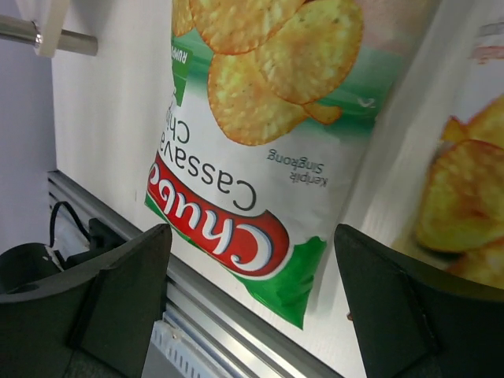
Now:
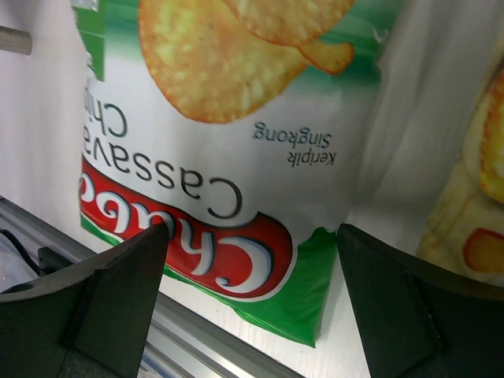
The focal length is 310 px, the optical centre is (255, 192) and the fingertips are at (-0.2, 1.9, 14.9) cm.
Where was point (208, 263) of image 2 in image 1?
[227, 243]
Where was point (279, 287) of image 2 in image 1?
[276, 272]
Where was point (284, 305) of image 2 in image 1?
[278, 288]
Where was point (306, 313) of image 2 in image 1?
[294, 299]
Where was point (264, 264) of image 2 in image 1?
[266, 250]
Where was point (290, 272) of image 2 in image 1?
[286, 262]
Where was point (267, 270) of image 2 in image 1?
[268, 255]
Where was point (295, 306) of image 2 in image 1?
[286, 291]
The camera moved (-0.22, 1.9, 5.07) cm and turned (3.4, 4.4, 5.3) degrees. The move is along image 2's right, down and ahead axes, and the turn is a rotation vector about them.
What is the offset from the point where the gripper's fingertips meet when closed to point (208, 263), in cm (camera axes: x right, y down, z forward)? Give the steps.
Match in image 1: (227, 243)
Lens distortion: too large to triangulate
Depth by eye ≈ 14.0 cm
Right of the camera = (x - centre x) · depth / focal length = (208 - 255) · 14.0 / 310 = -2.1 cm
Down from the camera = (y - centre y) · depth / focal length = (263 - 192) · 14.0 / 310 = 3.2 cm
Offset = (right, down, depth) - fingertips = (-2.1, 3.2, 14.0) - (-0.2, 1.9, 14.9) = (-1.9, 1.3, -0.9) cm
Between the fingers? yes
